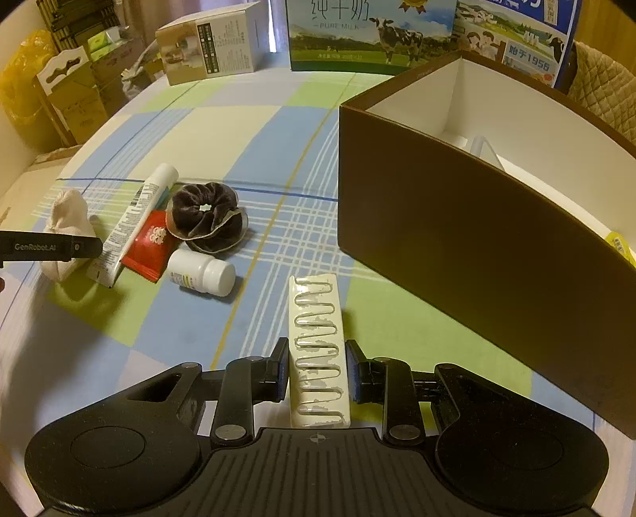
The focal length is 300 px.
Query: To pick up the small white bottle, how wide is it across? Report lengths in mm. Just the number.
Result: 26
Query: Range to the small white bottle? Report lengths in mm. Just the number.
Result: 195
Query: please estimate depth for the box at x=223, y=40
Report lengths in mm. Just the number.
Result: 385
Query: Measure the straight-line distance from the box at x=223, y=40 to the small white bottle at x=199, y=271. Report lengths in mm. Just the number.
Result: 462
